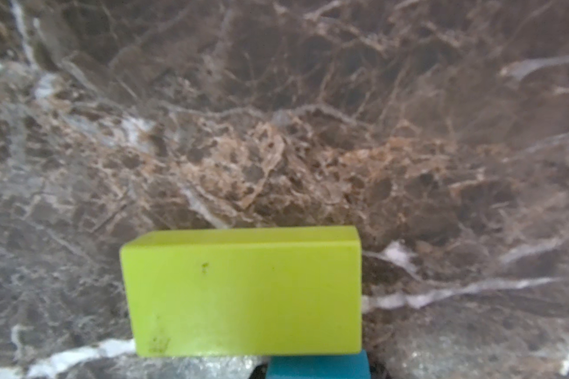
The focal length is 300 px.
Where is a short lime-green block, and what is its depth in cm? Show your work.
Location: (237, 291)
Edge pixels: (126, 294), (360, 289)
Apparent span = √((360 - 126)² + (294 - 289)²) = 234 px
Real span ≈ 5.9 cm
Distance = focal length × real span / apparent span = 300 × 5.9 / 234 = 7.6 cm
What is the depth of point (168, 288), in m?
0.074
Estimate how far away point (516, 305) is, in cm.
9.1
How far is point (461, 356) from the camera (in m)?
0.095
